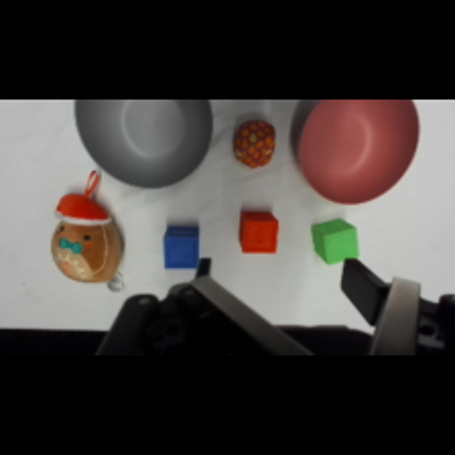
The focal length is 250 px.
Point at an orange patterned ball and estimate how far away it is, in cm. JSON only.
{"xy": [254, 141], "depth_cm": 34.4}
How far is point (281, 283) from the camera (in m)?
0.49
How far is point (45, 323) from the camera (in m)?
0.47
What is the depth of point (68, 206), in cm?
36.1
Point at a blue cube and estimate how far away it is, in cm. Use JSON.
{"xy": [181, 244], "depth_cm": 39.0}
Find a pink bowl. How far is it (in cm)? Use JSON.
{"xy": [350, 151], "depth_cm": 40.7}
